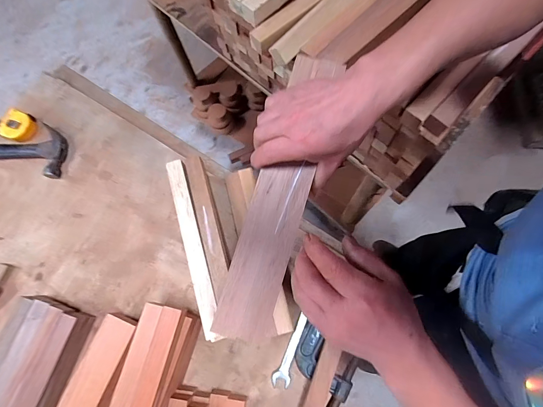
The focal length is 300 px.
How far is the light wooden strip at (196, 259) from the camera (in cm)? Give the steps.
Edge pixels: (180, 160), (222, 339)
Real size ≈ 32.8 cm
Apparent size = √((222 − 180)² + (339 − 160)²) = 184 px
Distance = focal length × real size ÷ apparent size = 300 × 32.8 ÷ 184 = 53.5 cm
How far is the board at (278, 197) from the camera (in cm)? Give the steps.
Edge pixels: (311, 57), (243, 340)
Real size ≈ 32.7 cm
Apparent size = √((311 − 243)² + (340 − 57)²) = 291 px
Distance = focal length × real size ÷ apparent size = 300 × 32.7 ÷ 291 = 33.7 cm
